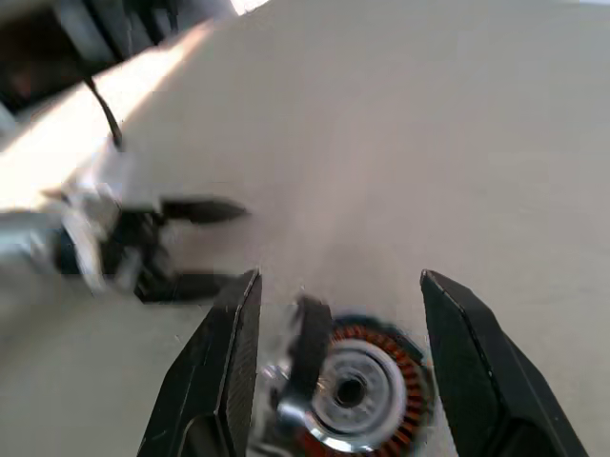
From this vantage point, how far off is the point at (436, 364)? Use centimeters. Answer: 9.2 cm
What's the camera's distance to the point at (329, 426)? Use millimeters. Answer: 189 mm
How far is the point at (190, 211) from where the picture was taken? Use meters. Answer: 0.307 m
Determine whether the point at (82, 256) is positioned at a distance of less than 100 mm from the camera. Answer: no
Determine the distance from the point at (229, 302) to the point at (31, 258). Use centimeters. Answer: 27.5 cm
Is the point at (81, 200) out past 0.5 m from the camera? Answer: no
